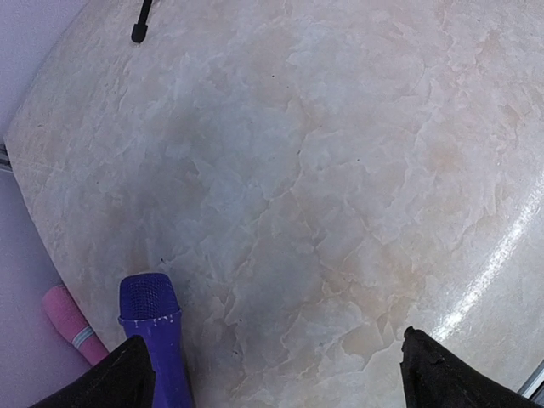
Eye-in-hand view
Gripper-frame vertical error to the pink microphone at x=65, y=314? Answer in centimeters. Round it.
Down 13 cm.
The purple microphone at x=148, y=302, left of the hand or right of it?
Left.
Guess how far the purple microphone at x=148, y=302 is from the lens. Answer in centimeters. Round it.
Around 19 cm.
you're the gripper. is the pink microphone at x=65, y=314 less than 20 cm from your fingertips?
No.
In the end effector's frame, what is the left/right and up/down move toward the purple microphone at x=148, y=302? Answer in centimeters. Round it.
Left 9 cm; down 6 cm.
